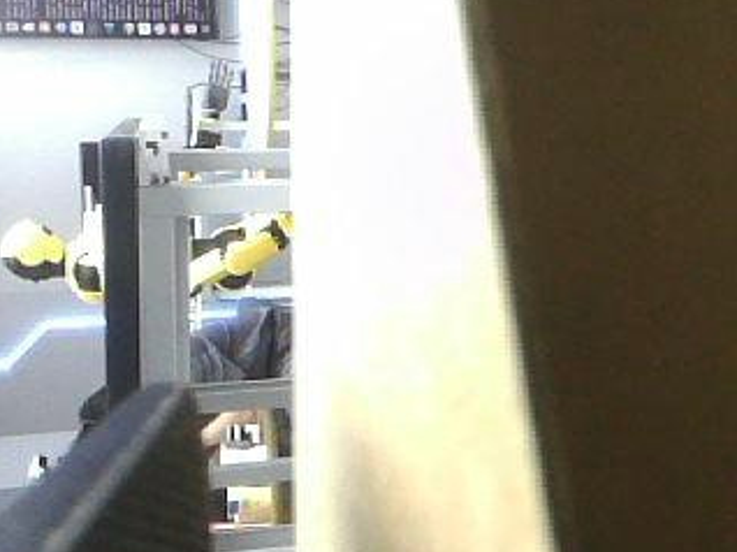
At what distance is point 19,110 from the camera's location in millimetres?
3976

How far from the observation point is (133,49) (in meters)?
3.991

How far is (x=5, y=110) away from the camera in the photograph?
156.22 inches

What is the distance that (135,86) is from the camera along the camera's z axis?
4026 mm

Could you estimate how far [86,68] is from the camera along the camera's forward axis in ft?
13.057

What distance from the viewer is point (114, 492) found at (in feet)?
0.319
